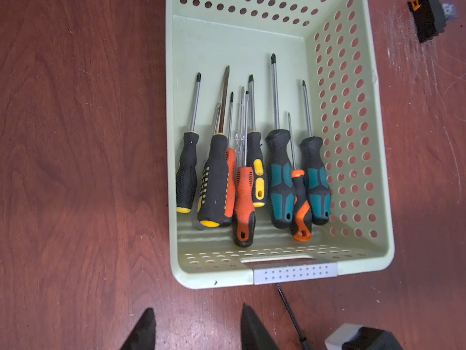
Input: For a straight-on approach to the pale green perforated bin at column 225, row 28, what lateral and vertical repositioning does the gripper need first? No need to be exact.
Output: Correction is 3 centimeters to the right and 13 centimeters up.
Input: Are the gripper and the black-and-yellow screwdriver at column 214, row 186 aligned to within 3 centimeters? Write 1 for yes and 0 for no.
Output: 1
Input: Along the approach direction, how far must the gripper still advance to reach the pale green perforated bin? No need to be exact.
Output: About 28 centimeters.
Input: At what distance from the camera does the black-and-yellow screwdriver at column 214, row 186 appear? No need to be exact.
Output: Somewhere near 22 centimeters.
